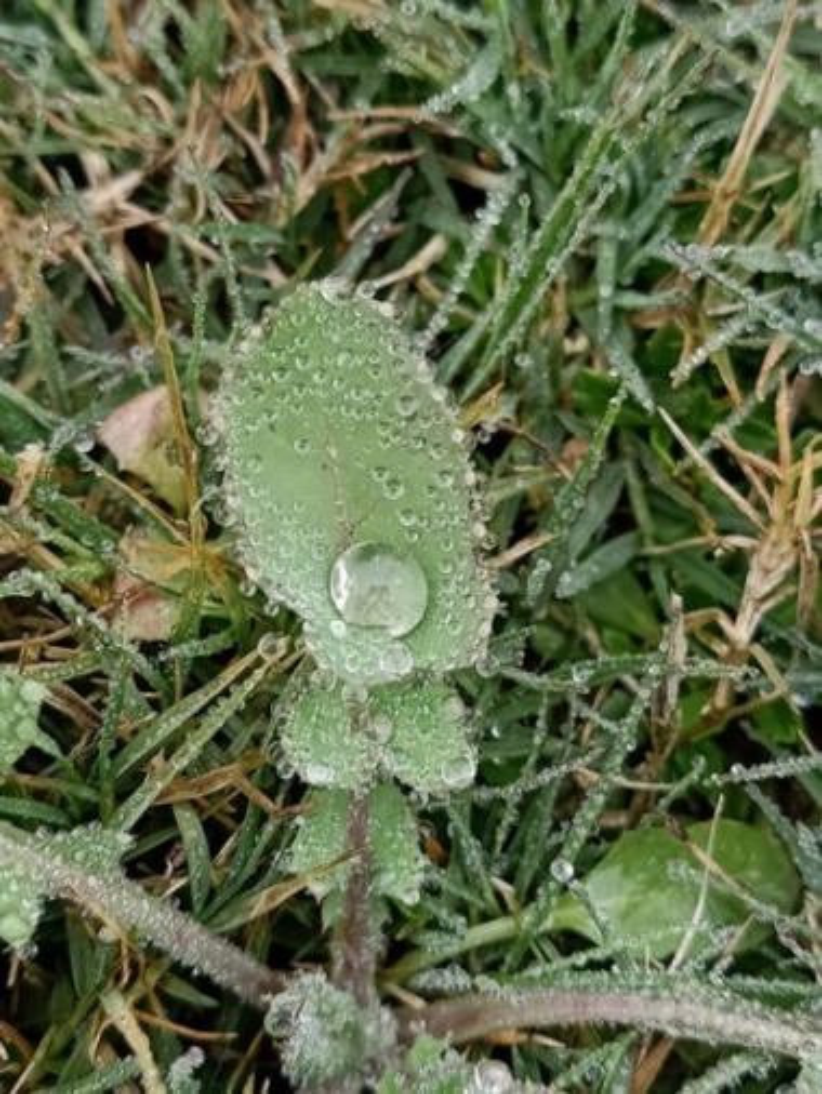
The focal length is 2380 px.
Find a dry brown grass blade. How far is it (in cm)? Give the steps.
Position in the image: (712, 472)
Endpoints: (660, 409), (762, 530)
Size in pixels = √((762 - 660)² + (530 - 409)²) = 158 px
Actual size ≈ 1.2 cm
Distance from the camera = focal length · actual size / size in pixels = 2380 · 1.2 / 158 = 18.1 cm
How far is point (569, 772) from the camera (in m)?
0.170
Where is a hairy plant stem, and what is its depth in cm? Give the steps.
Position in the image: (358, 917)
Endpoints: (358, 796), (358, 1002)
Size in pixels = 1002 - 796 = 206 px
Actual size ≈ 1.4 cm
Distance from the camera = focal length · actual size / size in pixels = 2380 · 1.4 / 206 = 16.2 cm
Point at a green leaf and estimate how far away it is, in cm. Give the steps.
Position in the image: (353, 489)
Endpoints: (293, 295), (414, 666)
Size in pixels = √((414 - 293)² + (666 - 295)²) = 390 px
Actual size ≈ 2.5 cm
Distance from the camera = focal length · actual size / size in pixels = 2380 · 2.5 / 390 = 15.3 cm
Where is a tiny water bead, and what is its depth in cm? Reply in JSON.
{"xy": [379, 589], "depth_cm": 15.2}
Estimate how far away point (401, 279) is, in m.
0.179
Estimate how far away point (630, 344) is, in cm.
18.0
